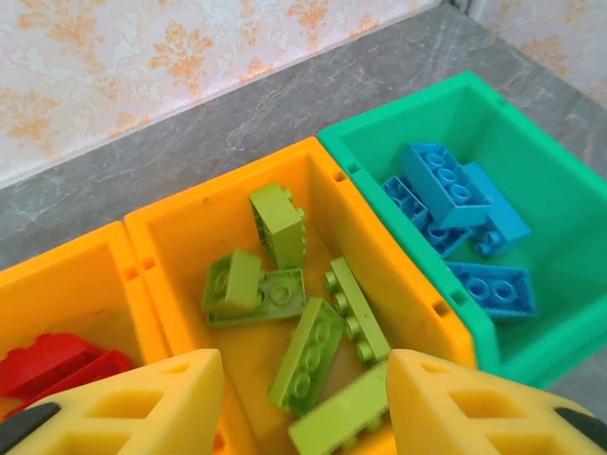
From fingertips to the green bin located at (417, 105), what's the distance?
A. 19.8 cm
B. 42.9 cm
A. 19.8 cm
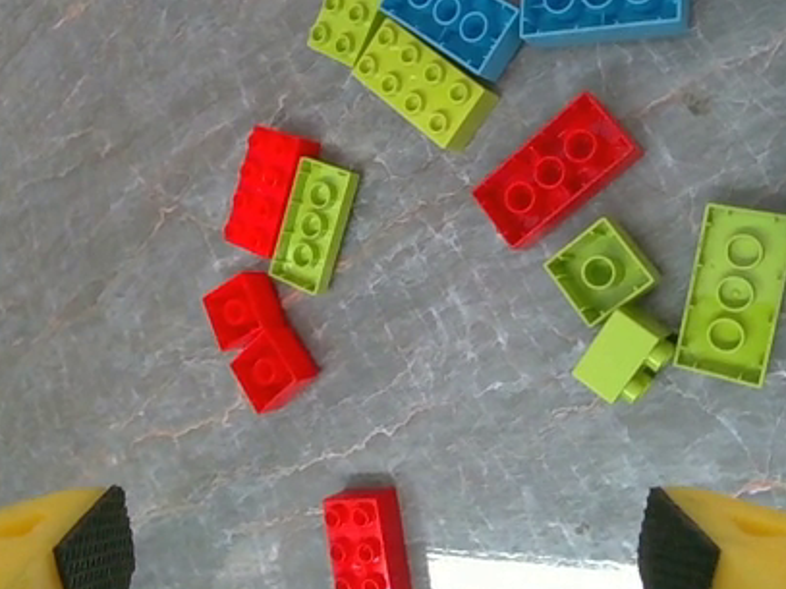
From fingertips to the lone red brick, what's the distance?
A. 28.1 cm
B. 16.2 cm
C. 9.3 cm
A. 28.1 cm
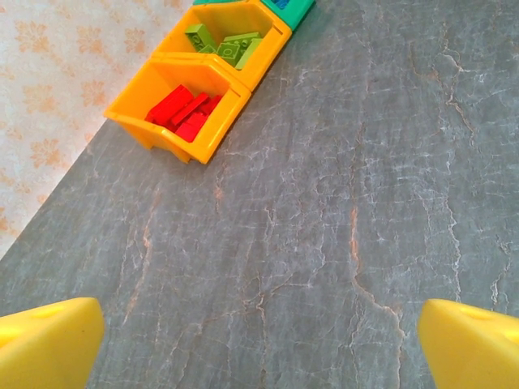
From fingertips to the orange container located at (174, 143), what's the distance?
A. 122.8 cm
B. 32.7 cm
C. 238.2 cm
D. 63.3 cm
B. 32.7 cm
